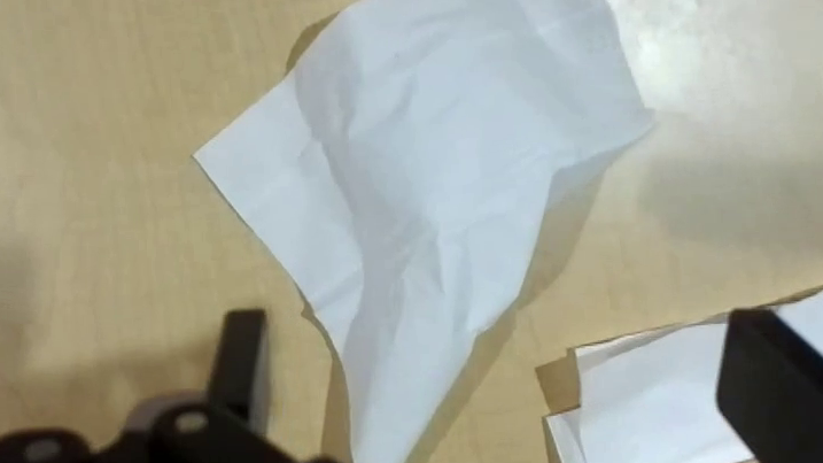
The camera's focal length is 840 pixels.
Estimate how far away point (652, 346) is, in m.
0.358
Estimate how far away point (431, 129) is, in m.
0.314
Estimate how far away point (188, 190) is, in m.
0.349
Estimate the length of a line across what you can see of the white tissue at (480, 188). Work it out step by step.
Real span ≈ 16.3 cm
Edges: (297, 283), (642, 105)
Apparent span = √((642 − 297)² + (283 − 105)²) = 388 px
